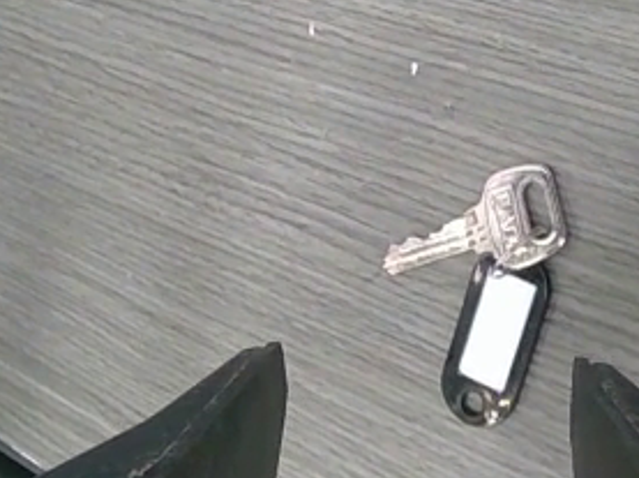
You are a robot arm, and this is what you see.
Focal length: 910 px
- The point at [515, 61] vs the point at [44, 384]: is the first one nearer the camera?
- yes
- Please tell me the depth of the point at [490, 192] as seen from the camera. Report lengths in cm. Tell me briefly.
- I'd estimate 22.3 centimetres.
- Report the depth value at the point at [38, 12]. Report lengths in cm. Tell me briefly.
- About 31.6 centimetres.
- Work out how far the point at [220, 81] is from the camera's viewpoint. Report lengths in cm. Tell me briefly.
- 27.4 centimetres from the camera.
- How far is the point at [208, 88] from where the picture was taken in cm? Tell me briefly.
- The camera is 27.6 centimetres from the point at [208, 88].
